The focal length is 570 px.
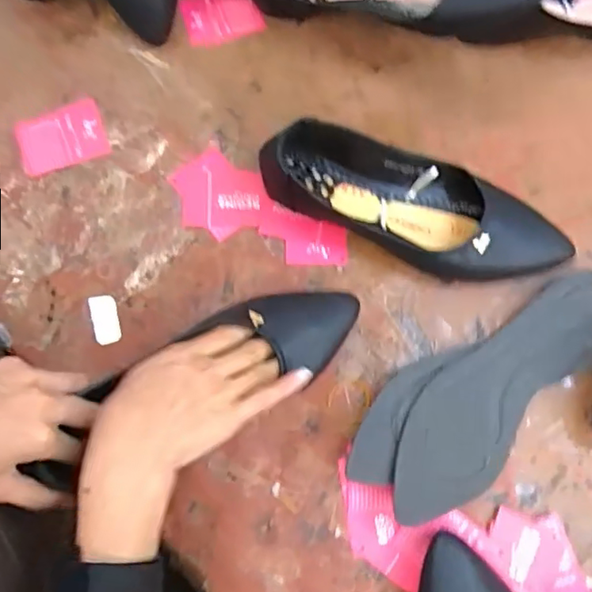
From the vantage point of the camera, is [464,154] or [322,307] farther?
[464,154]

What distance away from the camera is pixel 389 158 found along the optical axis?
48.6 cm

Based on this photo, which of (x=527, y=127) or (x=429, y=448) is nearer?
(x=429, y=448)

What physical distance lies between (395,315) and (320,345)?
0.077 m

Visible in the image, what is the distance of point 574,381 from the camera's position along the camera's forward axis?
47.1 centimetres

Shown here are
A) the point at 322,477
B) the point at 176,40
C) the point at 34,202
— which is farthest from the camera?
the point at 176,40

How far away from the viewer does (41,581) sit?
1.519ft

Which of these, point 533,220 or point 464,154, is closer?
point 533,220

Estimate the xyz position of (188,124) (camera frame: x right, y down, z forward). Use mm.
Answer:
(-99, -159, 529)

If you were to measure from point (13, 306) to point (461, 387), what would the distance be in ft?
1.235

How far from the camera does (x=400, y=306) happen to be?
0.490m

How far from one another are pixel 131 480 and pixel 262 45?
41.1 centimetres

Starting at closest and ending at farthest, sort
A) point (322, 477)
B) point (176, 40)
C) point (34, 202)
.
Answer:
point (322, 477) → point (34, 202) → point (176, 40)

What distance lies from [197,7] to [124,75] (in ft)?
0.337

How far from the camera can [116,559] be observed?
0.332 meters

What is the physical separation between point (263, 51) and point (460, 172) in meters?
0.220

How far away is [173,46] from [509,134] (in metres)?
0.331

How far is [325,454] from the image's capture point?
0.454m

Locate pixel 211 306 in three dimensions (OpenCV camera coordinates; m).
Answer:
(-0.072, 0.009, 0.489)

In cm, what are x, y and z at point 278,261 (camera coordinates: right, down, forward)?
(-1.5, -3.0, 49.5)

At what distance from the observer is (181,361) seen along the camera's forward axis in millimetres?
405

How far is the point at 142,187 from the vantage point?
51.3 cm

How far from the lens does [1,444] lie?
0.356m
